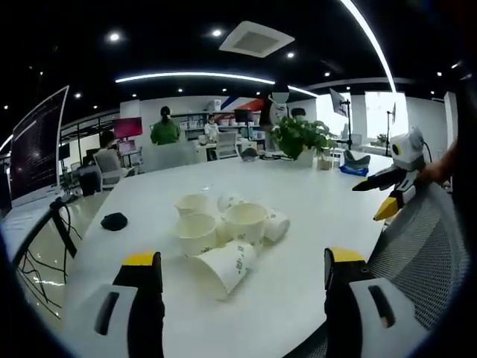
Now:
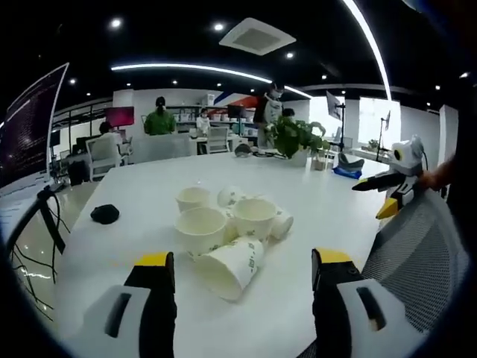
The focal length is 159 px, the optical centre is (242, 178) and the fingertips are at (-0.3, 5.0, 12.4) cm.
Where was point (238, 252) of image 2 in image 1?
[226, 255]
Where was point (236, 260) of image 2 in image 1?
[224, 262]
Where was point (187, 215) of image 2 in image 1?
[182, 221]
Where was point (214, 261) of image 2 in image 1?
[203, 262]
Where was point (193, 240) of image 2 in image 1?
[186, 243]
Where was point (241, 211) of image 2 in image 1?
[233, 215]
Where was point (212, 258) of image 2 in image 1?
[201, 260]
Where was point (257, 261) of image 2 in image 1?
[246, 263]
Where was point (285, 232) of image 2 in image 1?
[281, 234]
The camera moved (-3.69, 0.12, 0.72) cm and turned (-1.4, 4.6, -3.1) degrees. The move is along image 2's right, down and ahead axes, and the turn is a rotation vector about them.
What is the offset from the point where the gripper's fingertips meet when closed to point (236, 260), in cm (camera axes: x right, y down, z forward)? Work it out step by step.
Same point in image 1: (224, 262)
Lens distortion: too large to triangulate
Depth: about 16.9 cm
Right of the camera: about -0.7 cm
Down from the camera: about 9.7 cm
Offset = (right, down, depth) - fingertips = (-0.7, 9.7, 16.9) - (-0.3, 5.0, 12.4) = (-0.4, 4.7, 4.5) cm
Between the fingers? no
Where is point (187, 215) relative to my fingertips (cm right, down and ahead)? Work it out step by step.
Same point in image 1: (182, 221)
Lens distortion: small
With the camera's turn undone = (182, 221) rotated by (1.4, -4.6, 3.1) degrees = (165, 215)
Parallax in x = 165 - 187 = -22 px
Pixels from centre = 165 - 242 = -77 px
Depth = (focal length * move right - pixels from centre * move ahead) / parallax = (159 * (-3.69) - (-77) * 0.72) / (-22) = (-586.71 - (-55.44)) / (-22) = -531.27 / (-22) = 24.1 cm
Right of the camera: about -8.9 cm
Down from the camera: about 6.1 cm
Offset = (right, down, depth) - fingertips = (-8.9, 6.1, 24.1) - (-0.3, 5.0, 12.4) = (-8.6, 1.1, 11.7) cm
Between the fingers? no
